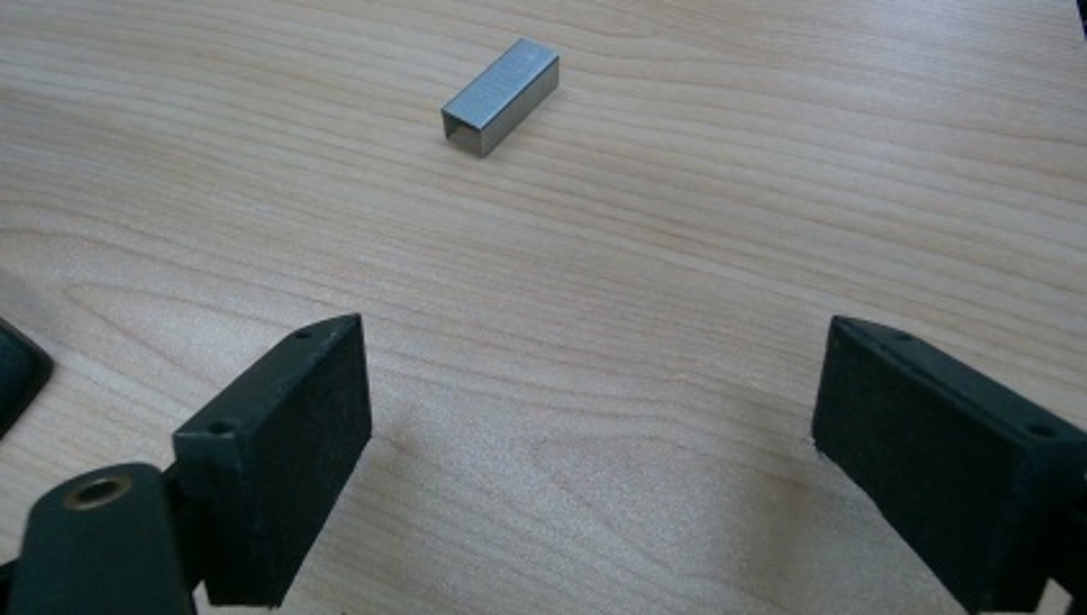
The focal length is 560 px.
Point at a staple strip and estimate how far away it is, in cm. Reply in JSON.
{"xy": [501, 98], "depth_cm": 14.0}
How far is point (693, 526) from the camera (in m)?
0.100
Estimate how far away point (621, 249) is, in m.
0.130
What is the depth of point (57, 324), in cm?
11.8
